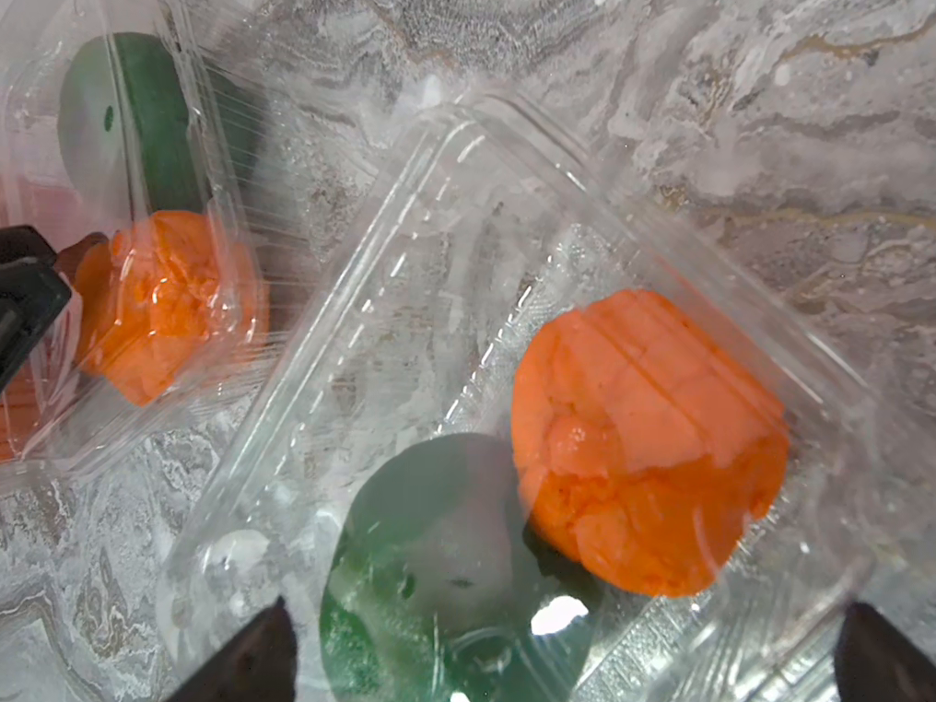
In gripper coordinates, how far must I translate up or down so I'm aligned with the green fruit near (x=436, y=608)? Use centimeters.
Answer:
Down 3.4 cm
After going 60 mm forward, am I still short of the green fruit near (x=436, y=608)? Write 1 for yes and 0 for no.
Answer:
0
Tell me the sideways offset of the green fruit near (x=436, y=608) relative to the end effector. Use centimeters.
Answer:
Left 2.8 cm
